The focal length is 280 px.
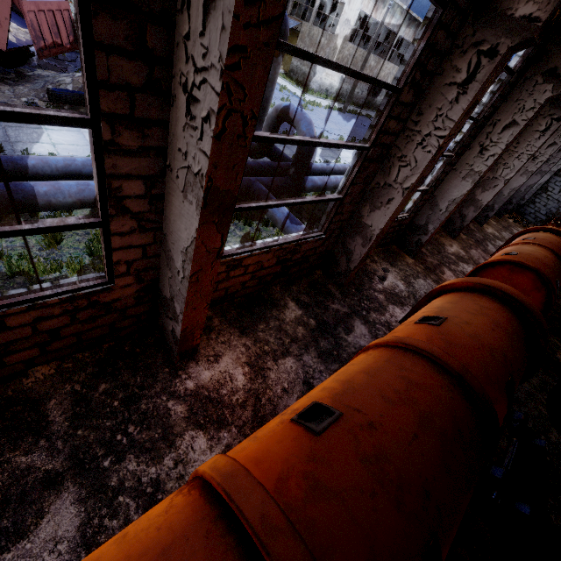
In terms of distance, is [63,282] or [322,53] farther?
[322,53]

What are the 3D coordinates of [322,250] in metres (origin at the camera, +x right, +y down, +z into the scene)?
(1.06, -0.77, 7.12)

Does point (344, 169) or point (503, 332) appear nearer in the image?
point (503, 332)

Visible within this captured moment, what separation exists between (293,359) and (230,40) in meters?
4.99

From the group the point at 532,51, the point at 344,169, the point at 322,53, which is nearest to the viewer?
the point at 532,51

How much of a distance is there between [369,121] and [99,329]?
36.0 m

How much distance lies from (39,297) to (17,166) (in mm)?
4285

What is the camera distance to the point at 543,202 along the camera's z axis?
2055cm

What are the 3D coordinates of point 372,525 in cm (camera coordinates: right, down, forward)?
(71, 189, 216)

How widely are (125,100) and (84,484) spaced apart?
427cm

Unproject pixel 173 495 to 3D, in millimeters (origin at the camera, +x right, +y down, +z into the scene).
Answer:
(-942, 1888, 2461)

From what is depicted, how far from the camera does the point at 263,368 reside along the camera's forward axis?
529cm

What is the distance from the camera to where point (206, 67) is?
2152mm

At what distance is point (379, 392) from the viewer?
3.21 m

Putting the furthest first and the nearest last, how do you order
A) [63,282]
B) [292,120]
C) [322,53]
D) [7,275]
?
1. [322,53]
2. [292,120]
3. [7,275]
4. [63,282]

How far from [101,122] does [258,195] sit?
20.0 ft

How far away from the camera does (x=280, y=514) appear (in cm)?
203

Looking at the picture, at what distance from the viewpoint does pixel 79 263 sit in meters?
5.75

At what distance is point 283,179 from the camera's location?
9461 mm

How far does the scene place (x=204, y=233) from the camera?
9.98 ft

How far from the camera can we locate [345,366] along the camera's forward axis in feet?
13.4

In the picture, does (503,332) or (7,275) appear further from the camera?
(7,275)

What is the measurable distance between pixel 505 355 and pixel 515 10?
505 centimetres
